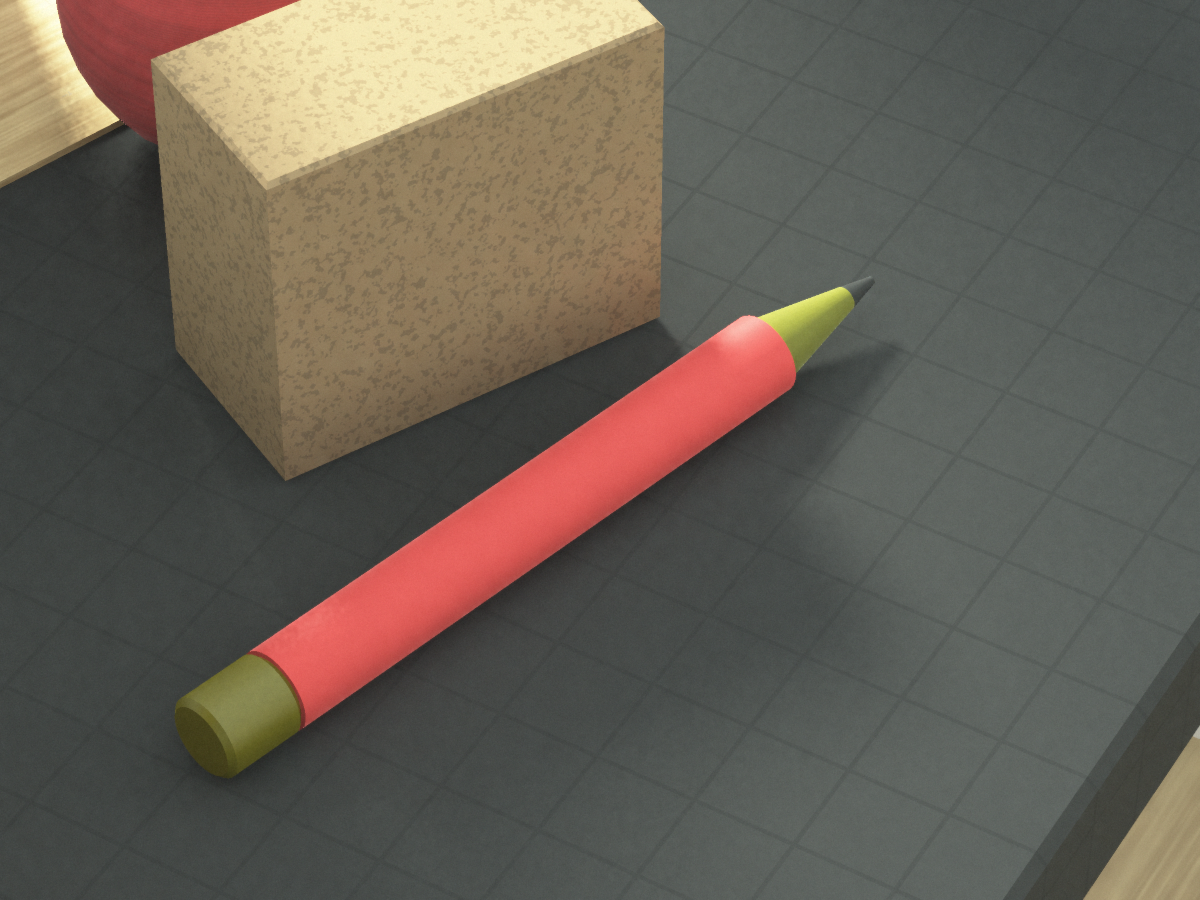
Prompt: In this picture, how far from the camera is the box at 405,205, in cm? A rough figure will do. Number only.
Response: 70

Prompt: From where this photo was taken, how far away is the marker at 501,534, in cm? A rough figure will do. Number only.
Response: 70

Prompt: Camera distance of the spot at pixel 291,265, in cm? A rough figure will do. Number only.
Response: 70

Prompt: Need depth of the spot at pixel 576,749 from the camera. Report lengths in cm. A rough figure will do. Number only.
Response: 69

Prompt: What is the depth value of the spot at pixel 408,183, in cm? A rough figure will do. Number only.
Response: 70

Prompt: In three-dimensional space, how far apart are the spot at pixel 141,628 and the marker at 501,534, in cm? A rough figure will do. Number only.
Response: 6

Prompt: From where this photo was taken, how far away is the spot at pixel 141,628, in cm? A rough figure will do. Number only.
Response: 71

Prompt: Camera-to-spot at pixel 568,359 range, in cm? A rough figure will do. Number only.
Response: 75

